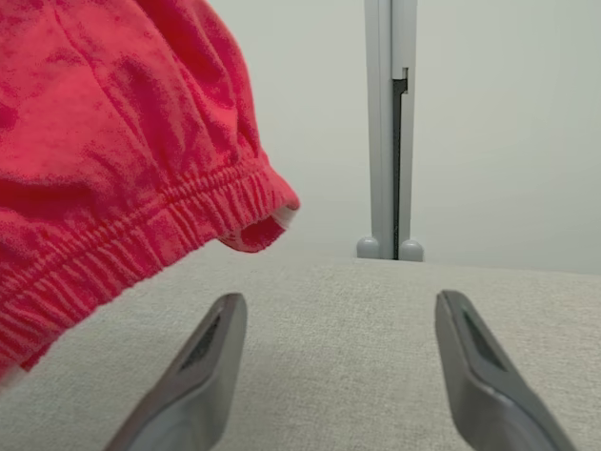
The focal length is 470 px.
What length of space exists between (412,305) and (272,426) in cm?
15.6

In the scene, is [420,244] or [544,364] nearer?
[544,364]

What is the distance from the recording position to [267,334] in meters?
0.323

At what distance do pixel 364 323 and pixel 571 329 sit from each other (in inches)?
5.69

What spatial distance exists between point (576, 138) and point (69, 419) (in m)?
0.677

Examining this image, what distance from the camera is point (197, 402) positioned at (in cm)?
7.7

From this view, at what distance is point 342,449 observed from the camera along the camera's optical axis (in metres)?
0.225

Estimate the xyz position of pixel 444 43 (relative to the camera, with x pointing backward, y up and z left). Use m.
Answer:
(-0.652, 0.248, -0.197)

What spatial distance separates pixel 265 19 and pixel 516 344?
59.8 cm

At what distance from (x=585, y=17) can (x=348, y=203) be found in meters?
0.413

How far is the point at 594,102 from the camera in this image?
2.021ft

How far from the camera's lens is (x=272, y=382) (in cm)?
27.5

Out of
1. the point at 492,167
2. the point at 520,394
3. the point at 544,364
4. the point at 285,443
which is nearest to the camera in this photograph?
the point at 520,394

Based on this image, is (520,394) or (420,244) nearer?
(520,394)

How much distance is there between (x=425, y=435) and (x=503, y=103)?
0.554m

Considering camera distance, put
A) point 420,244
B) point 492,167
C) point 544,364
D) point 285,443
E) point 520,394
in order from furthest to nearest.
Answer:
1. point 420,244
2. point 492,167
3. point 544,364
4. point 285,443
5. point 520,394

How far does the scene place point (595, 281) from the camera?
38.1 centimetres

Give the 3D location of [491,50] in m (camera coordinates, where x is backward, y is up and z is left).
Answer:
(-0.635, 0.235, -0.257)

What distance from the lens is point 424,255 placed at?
0.780 meters

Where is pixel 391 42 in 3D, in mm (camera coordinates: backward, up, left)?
(-678, 256, -129)

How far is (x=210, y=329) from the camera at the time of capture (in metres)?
0.094

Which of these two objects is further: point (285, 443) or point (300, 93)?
point (300, 93)

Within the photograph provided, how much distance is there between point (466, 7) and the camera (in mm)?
627
